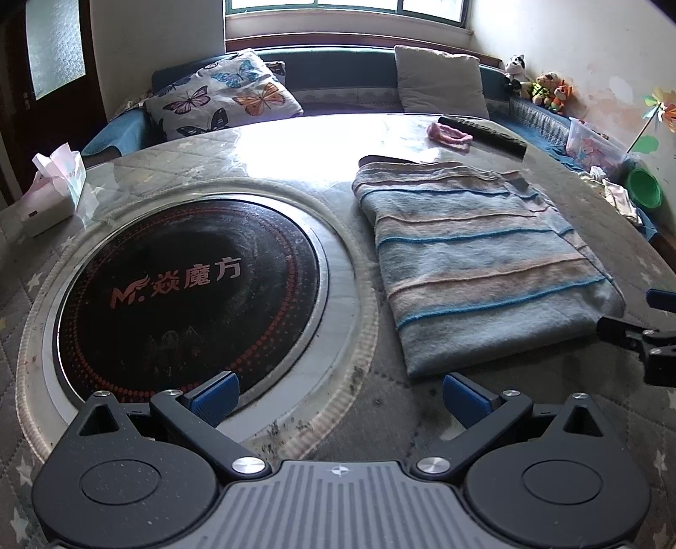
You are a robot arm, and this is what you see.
Operator: I wonder if the spot at 602,348 is further away from the camera than the spot at 119,271. Return a boolean.
Robot: false
Operator: Measured from the camera, is the spot at 577,107 farther than the spot at 248,287? Return a boolean.
Robot: true
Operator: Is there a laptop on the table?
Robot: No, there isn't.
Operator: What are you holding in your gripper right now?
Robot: I'm not holding anything; the gripper is empty.
Operator: How far is the spot at 314,36 from me, looking through this camera? In mm, please.
Robot: Approximately 1648 mm.
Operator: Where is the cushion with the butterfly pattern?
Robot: It is on the blue sofa behind the table, towards the left.
Operator: Which of these is closer to the viewer: the inset cooktop located at 186,291 or the spot at 432,360?
Robot: The spot at 432,360.
